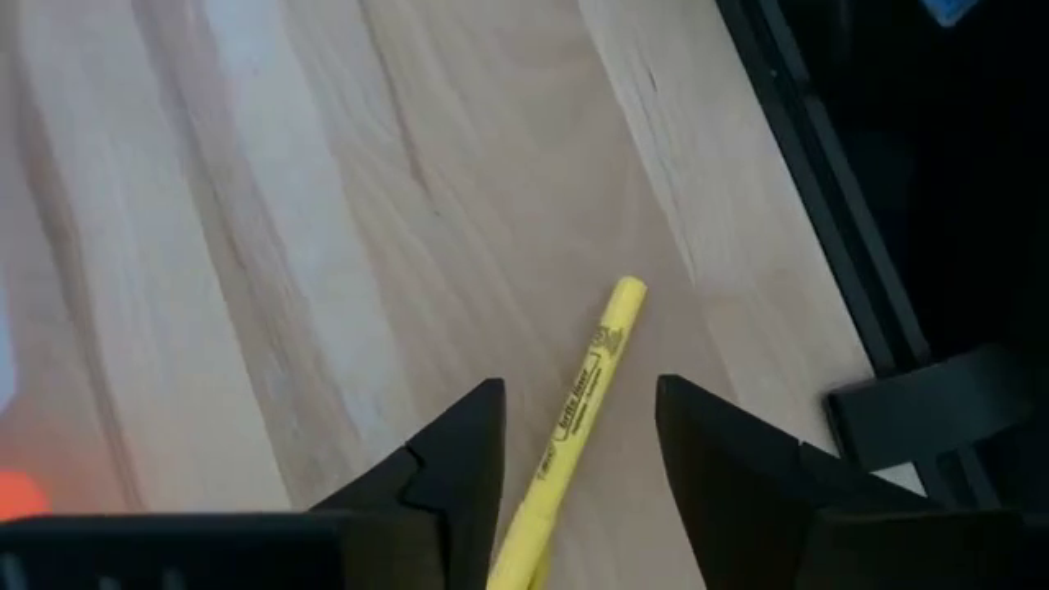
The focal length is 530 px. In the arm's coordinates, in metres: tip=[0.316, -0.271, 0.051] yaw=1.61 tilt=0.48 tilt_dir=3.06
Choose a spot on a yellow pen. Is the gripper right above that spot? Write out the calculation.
Yellow pen: at (584, 394)
Going straight down, the gripper lands at: (552, 386)
Error right in the picture ≈ 0.008 m
Error up in the picture ≈ -0.002 m
Picture right, in the arm's axes = (cos(yaw), sin(yaw)) = (cos(1.61), sin(1.61)) = (-0.039, 0.999)
Picture up, in the arm's axes = (-sin(yaw), cos(yaw)) = (-0.999, -0.039)
Move = error right * picture right + error up * picture up = 0.008 * (-0.039, 0.999) + (-0.002) * (-0.999, -0.039) = (0.002, 0.008) m
Goal = tip + move = (0.316, -0.271) + (0.002, 0.008) = (0.318, -0.263) m
Length of the move = sqrt(0.002^2 + 0.008^2) = 0.008 m
Lined up (within 0.02 m)? 0.008 < 0.02, so yes
